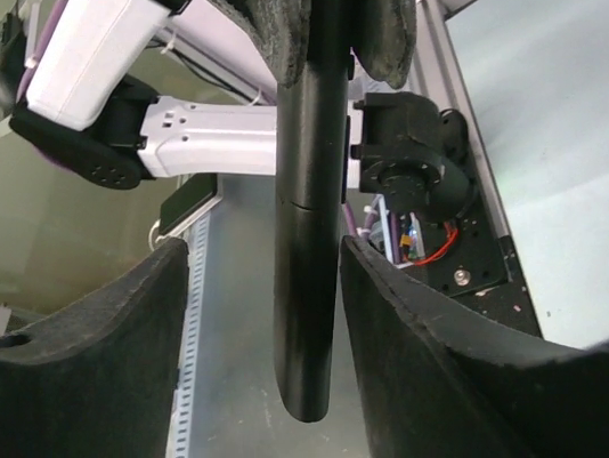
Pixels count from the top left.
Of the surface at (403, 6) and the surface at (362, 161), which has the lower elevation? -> the surface at (362, 161)
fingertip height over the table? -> 13.0 in
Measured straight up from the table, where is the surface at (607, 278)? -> 0.0 in
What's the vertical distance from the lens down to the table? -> 16.5 in
